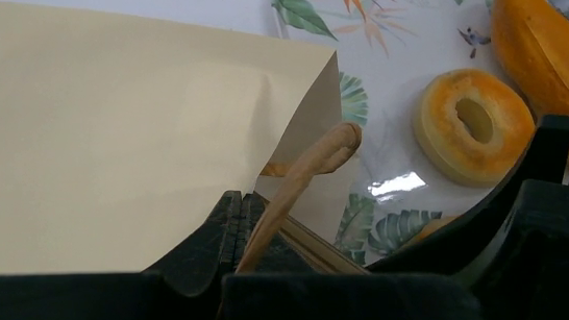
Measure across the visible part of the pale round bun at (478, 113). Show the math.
Actual size ≈ 8.3 cm
Opposite edges: (440, 170), (501, 81)
Apparent size = sqrt((501 - 440)^2 + (170 - 81)^2) = 108 px
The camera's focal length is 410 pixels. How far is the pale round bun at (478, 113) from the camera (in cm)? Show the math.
Distance = focal length * actual size / apparent size = 410 * 8.3 / 108 = 31.5 cm
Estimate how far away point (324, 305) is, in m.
0.032
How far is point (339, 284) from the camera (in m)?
0.034
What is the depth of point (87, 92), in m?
0.229
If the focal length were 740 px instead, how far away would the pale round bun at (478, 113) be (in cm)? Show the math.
Distance = focal length * actual size / apparent size = 740 * 8.3 / 108 = 56.9 cm
